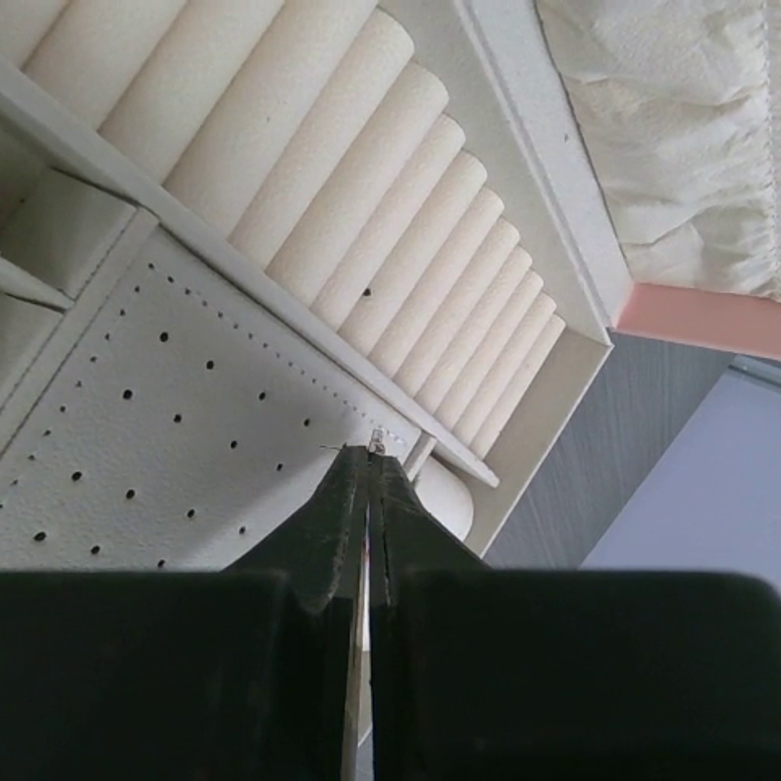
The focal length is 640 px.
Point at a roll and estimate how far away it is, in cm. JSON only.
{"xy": [153, 122], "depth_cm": 10.2}
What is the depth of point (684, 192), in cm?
16.0
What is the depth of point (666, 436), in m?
0.603
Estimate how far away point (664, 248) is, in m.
0.196
